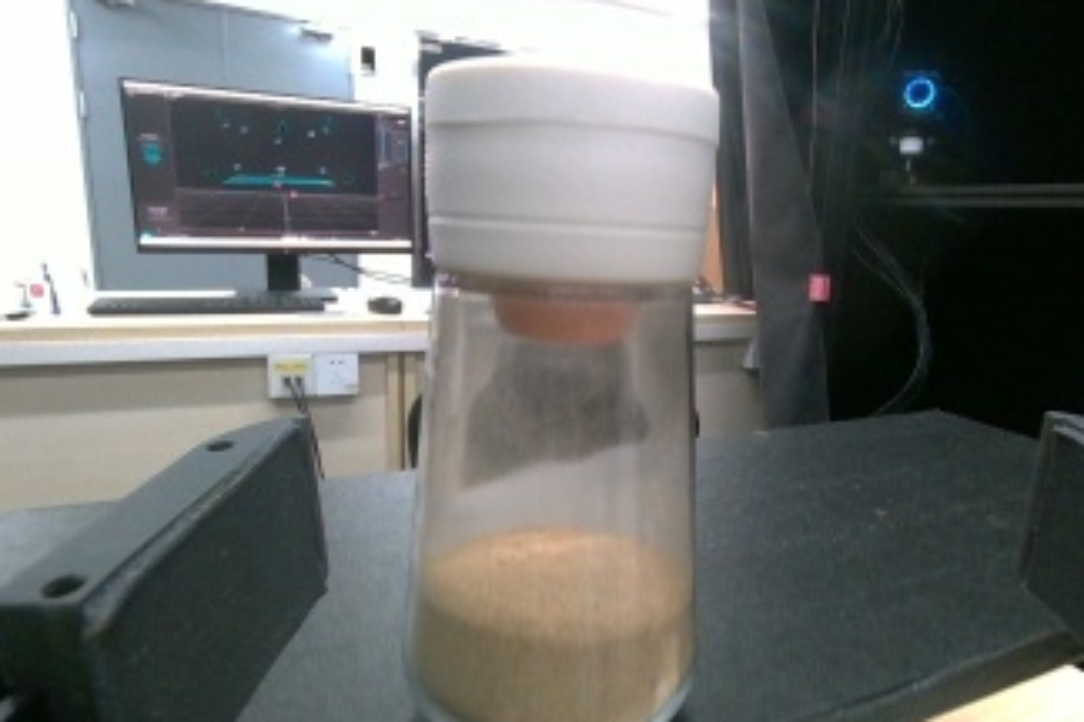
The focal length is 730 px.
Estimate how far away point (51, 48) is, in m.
3.010
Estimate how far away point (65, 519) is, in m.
0.258
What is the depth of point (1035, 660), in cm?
20.9
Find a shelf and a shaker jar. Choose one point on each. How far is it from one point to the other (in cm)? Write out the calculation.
Shelf: pixel (861, 543), depth ≈ 27.2 cm
Shaker jar: pixel (557, 493), depth ≈ 13.8 cm
Difference in the image plane ≈ 11.4 cm
Depth difference = 27.2 - 13.8 = 13.4 cm
Straight-line distance = sqrt(difference in the image plane^2 + depth difference^2) = sqrt(11.4^2 + 13.4^2) = 17.6 cm
